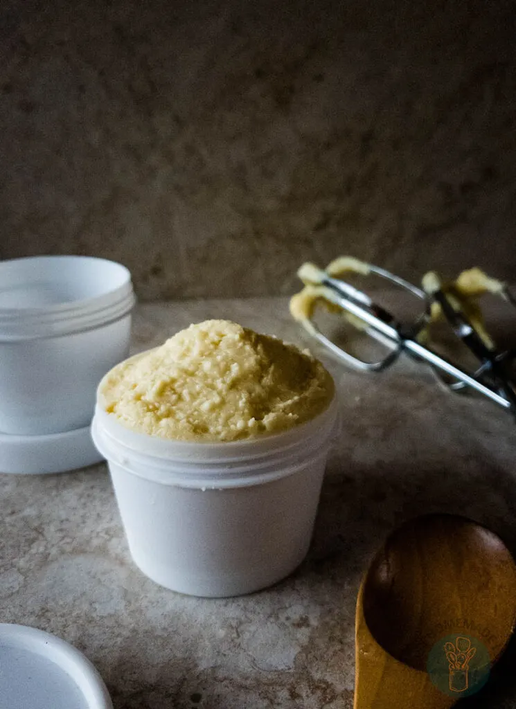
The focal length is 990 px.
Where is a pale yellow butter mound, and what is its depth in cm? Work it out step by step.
Location: (217, 386)
Endpoints: (100, 390), (332, 381)
Size in the image = √((332 - 100)² + (390 - 381)²) = 232 px
Physical size ≈ 8.0 cm
Depth = focal length · physical size / size in the image = 990 · 8.0 / 232 = 34.1 cm
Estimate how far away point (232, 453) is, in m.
0.320
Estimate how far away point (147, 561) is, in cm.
35.3
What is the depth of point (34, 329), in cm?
38.9
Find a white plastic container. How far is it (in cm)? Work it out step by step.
Location: (217, 503)
Endpoints: (118, 501), (317, 503)
Size in the image = √((317 - 118)² + (503 - 501)²) = 199 px
Physical size ≈ 6.8 cm
Depth = focal length · physical size / size in the image = 990 · 6.8 / 199 = 33.8 cm
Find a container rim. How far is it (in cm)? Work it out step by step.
Location: (215, 455)
Endpoints: (102, 453), (330, 445)
Size in the image = √((330 - 102)² + (453 - 445)²) = 228 px
Physical size ≈ 7.5 cm
Depth = focal length · physical size / size in the image = 990 · 7.5 / 228 = 32.6 cm
